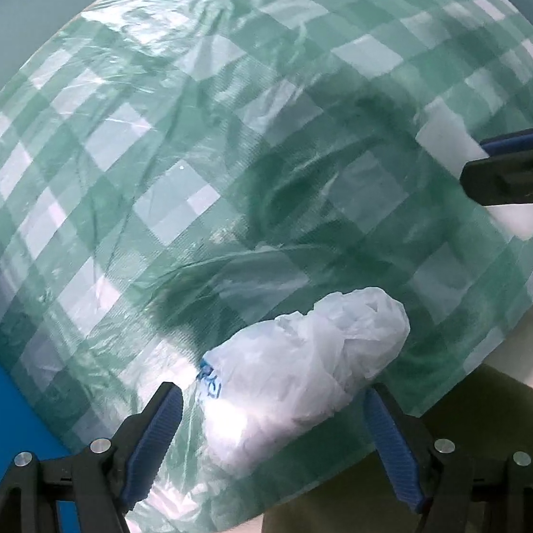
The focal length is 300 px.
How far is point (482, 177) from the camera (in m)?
0.088
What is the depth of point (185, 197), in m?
0.132
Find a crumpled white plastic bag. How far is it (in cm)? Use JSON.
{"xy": [302, 368], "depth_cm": 10.8}
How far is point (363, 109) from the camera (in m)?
0.125
